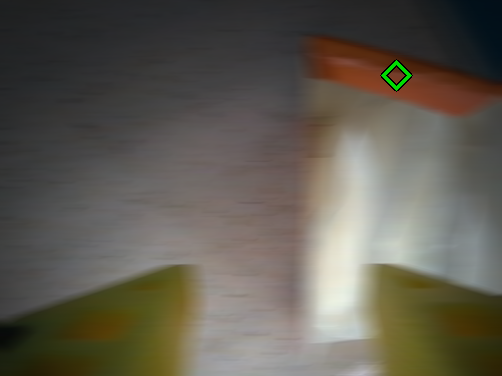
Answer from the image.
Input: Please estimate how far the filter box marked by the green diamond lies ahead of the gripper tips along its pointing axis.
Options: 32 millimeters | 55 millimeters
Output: 32 millimeters
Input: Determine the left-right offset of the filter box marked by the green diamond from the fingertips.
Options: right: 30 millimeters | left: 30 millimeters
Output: right: 30 millimeters
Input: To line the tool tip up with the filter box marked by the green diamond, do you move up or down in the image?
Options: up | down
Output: up
